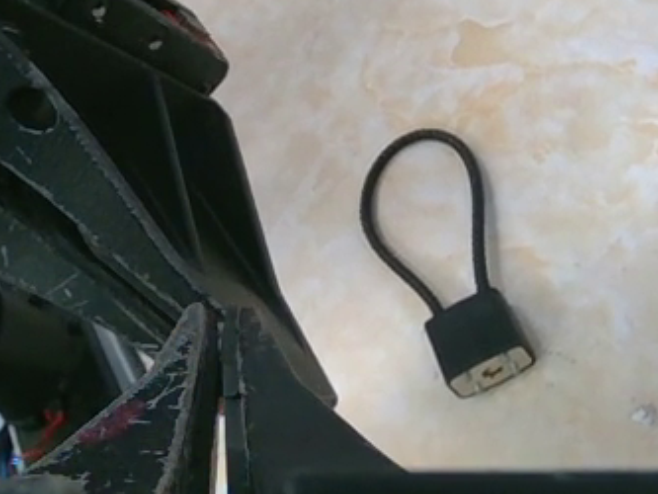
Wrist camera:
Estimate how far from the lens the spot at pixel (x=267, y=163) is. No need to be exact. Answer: 48 cm
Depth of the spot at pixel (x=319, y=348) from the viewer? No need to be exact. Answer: 40 cm
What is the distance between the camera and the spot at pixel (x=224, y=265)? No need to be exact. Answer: 17 cm
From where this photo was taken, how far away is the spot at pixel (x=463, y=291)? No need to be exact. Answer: 37 cm
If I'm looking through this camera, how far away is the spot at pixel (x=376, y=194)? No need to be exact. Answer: 42 cm
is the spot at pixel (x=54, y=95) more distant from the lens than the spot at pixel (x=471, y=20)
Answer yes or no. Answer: No
